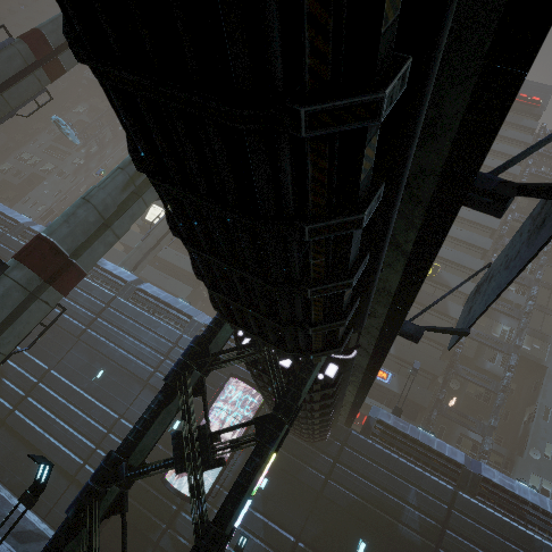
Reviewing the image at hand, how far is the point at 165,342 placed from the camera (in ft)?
77.9

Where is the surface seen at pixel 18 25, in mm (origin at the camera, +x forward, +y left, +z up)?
(81329, 52967, 51530)

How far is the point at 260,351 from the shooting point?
343 inches

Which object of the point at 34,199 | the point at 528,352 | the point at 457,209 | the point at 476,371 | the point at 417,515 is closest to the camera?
the point at 457,209

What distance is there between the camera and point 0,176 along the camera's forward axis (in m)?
56.2

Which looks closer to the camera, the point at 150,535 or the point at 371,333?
the point at 371,333

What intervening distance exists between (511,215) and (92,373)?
43495mm

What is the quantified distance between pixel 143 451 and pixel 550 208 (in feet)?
31.9

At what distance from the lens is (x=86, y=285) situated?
26719 mm

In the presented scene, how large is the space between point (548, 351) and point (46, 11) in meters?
110

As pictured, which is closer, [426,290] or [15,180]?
[426,290]

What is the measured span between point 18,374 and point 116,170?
17.5 m

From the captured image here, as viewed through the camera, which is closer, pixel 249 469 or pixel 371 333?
pixel 249 469

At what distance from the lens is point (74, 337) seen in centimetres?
2482

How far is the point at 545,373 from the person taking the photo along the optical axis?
3232cm

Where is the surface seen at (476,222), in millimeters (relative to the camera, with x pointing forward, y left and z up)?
(38097, -21576, 5673)

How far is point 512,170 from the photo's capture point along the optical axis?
136ft

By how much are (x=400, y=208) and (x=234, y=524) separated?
724cm

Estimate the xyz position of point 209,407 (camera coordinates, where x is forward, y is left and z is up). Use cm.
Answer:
(2079, 376, -761)

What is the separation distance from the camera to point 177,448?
766cm

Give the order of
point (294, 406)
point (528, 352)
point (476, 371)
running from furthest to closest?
point (528, 352) > point (476, 371) > point (294, 406)

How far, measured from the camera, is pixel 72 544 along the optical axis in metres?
7.29

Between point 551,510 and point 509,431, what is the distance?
19012mm
